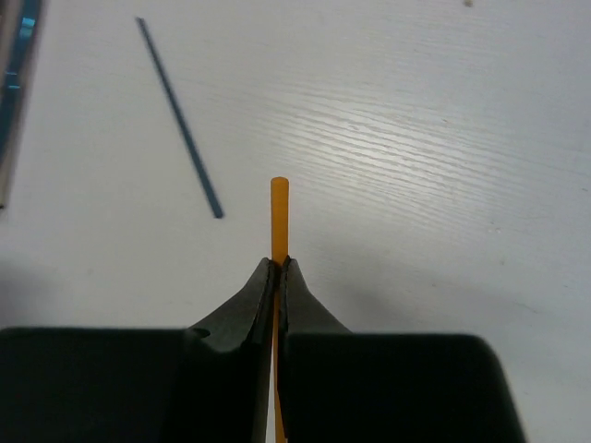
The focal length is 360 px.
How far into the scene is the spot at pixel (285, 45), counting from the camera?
278 millimetres, roughly.

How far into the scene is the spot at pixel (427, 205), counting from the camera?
257 millimetres, roughly.

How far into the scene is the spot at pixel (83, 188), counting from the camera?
329 millimetres, roughly.

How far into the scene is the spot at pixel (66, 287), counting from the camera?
337 millimetres, roughly.

